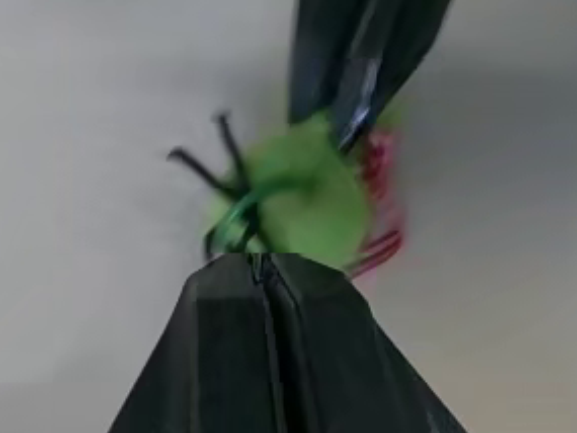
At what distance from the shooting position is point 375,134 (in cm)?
21.3

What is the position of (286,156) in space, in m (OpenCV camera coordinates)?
(-0.001, -0.013, 0.181)

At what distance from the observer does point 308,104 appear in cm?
19.3

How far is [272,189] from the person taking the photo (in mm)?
176

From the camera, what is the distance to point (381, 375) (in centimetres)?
7.2

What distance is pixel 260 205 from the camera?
0.573 feet

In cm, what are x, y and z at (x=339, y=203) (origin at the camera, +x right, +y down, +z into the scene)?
(1.1, -0.3, 18.0)

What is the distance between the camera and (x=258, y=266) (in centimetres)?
8.9

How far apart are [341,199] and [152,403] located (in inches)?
4.55

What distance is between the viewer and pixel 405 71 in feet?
0.63

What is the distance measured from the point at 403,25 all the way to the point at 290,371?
131mm

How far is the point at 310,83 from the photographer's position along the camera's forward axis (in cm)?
19.3

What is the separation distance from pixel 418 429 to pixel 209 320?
0.069 feet

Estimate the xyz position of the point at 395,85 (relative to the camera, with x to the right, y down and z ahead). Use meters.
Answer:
(0.025, -0.031, 0.193)

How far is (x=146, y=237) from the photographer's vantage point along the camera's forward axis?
19.8cm
